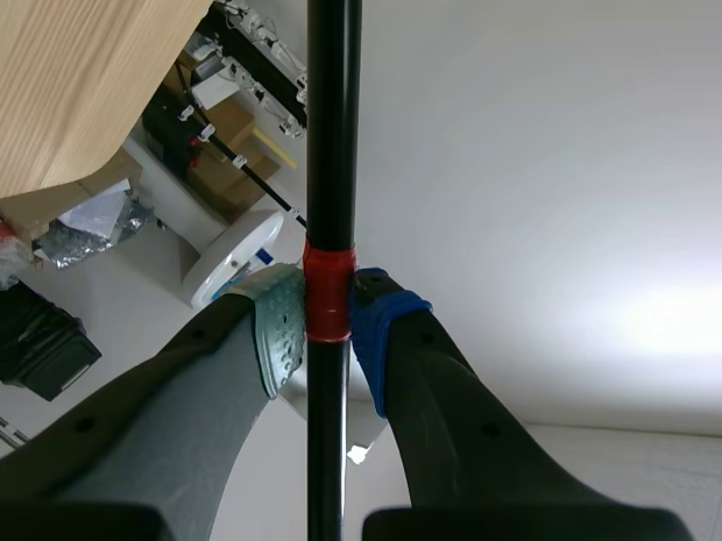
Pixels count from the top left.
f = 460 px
* **the point at (522,253) depth value:** 167 centimeters
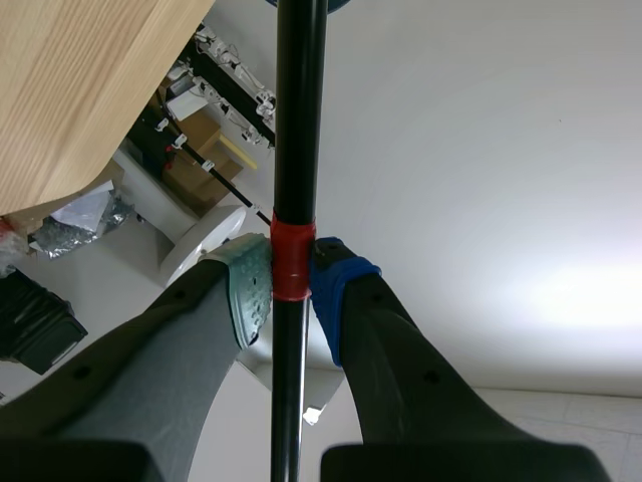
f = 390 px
* **the point at (223,213) depth value:** 211 centimeters
